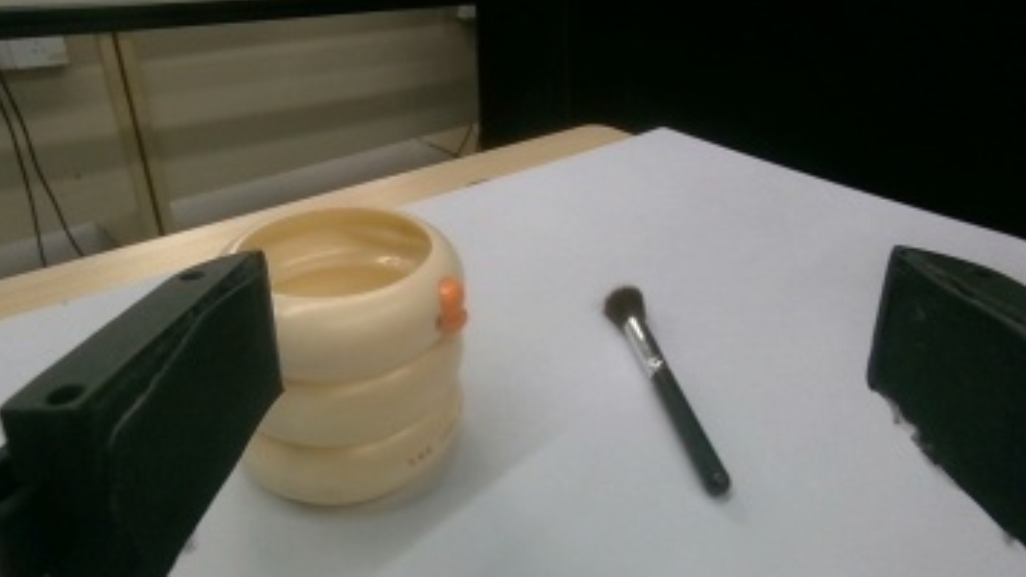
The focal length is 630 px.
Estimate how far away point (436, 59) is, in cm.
188.1
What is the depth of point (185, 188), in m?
1.49
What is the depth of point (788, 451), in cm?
29.8
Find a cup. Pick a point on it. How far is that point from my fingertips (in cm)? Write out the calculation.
Where the fingertips would meet: at (564, 272), depth ~ 11.4 cm
Cup: at (344, 347), depth ~ 22.1 cm
Forward = object depth - fingertip depth = 22.1 - 11.4 = 10.7 cm
Right of the fingertips ~ -6.8 cm
Down from the fingertips ~ 3.4 cm
Straight-line distance = sqrt(forward**2 + right**2 + down**2) = sqrt(10.7**2 + (-6.8)**2 + 3.4**2) = 13.1 cm
